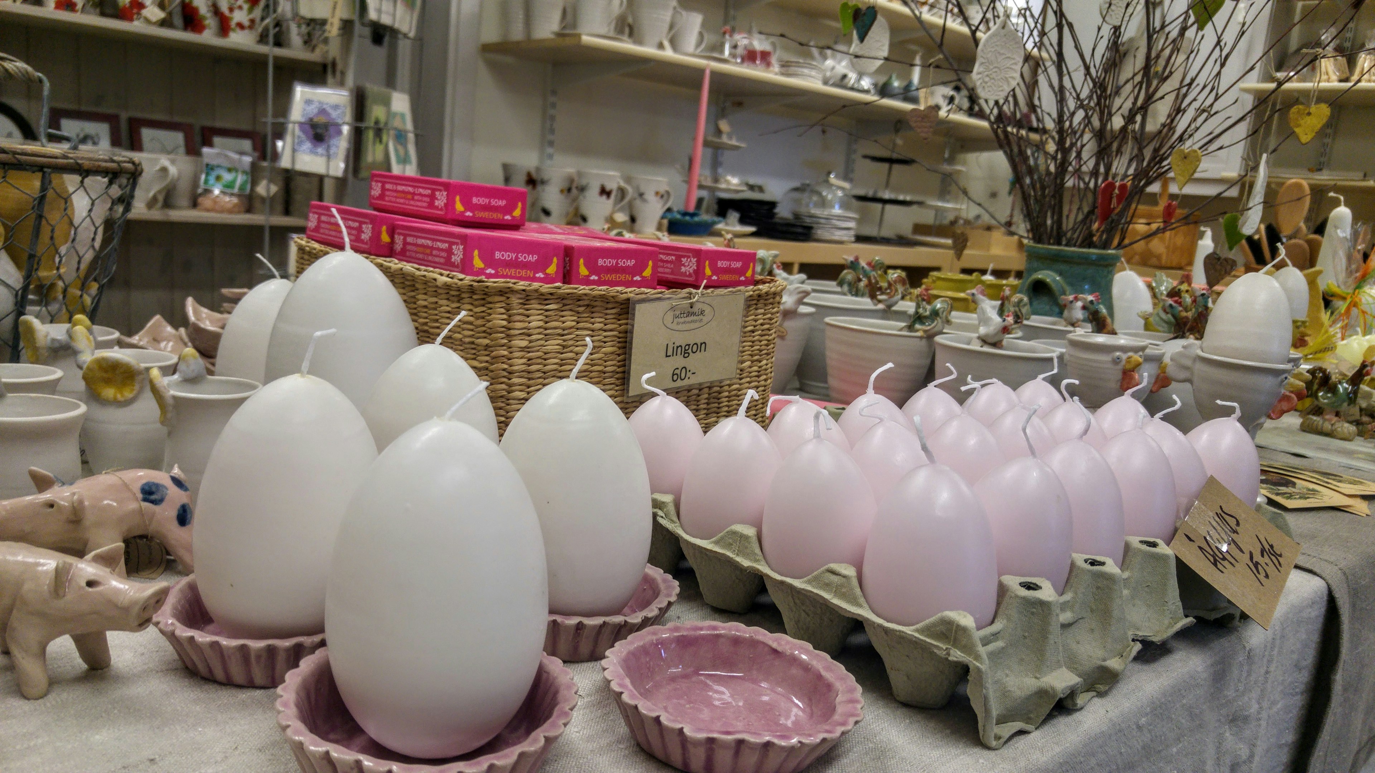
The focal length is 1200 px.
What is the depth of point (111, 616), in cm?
41.9
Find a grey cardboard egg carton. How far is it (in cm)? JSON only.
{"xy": [952, 642], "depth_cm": 46.0}
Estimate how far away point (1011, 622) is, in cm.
48.3
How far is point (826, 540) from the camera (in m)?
0.507
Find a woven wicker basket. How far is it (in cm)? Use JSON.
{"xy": [556, 333], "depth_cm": 62.4}
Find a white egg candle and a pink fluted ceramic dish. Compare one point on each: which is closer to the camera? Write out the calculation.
White egg candle: pixel (438, 592), depth ≈ 37.6 cm
Pink fluted ceramic dish: pixel (224, 648), depth ≈ 43.2 cm
Compare the depths: 37.6 < 43.2
Answer: white egg candle
